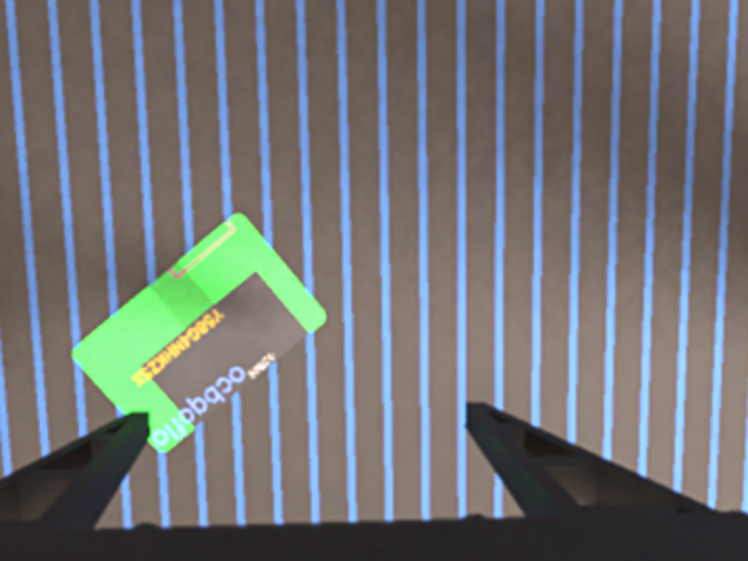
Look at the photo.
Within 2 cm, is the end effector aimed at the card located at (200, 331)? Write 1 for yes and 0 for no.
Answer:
0
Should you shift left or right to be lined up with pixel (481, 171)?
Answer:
Easy: right.
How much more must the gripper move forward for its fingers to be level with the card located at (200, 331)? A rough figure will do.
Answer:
That'd be 3 in.
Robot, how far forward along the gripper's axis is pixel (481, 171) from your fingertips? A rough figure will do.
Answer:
Approx. 3 in.
